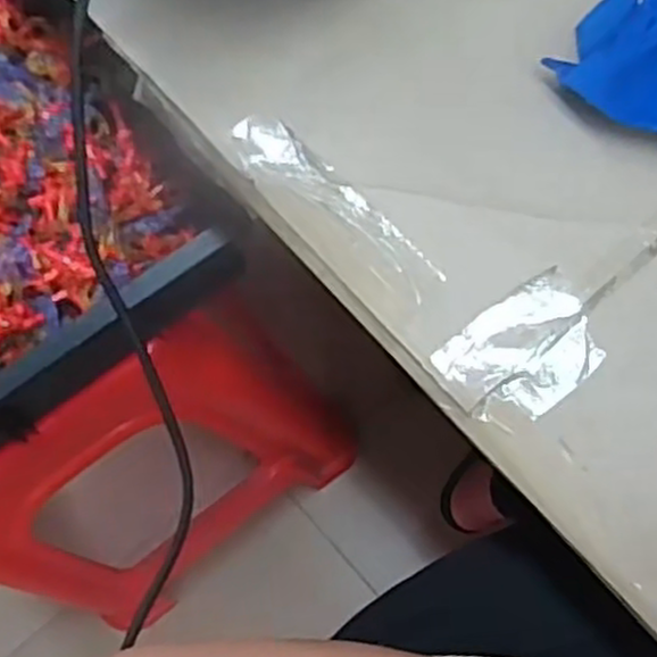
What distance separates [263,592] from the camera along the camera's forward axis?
1.083 meters

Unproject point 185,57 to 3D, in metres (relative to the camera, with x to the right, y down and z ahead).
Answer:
(-0.065, -0.132, 0.460)

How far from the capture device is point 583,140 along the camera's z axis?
1.320ft

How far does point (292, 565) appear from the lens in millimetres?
1086

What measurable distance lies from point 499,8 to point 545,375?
19.5 centimetres

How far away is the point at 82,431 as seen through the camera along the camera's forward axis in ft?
2.460

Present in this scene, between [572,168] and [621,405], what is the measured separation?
0.120 meters

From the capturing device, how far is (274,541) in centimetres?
109.2

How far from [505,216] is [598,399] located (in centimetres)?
10.2

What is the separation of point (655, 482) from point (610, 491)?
2.1cm

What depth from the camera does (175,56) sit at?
0.460 m

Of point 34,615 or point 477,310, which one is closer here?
point 477,310

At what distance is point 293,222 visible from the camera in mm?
420

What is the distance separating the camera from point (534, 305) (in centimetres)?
37.8

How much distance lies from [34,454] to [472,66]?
49.0 centimetres

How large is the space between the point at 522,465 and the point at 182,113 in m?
0.244

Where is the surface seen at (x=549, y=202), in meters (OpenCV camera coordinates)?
(0.109, -0.060, 0.399)

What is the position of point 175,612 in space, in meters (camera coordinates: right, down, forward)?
(-0.188, 0.366, 1.074)

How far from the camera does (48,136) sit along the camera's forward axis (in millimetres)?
687
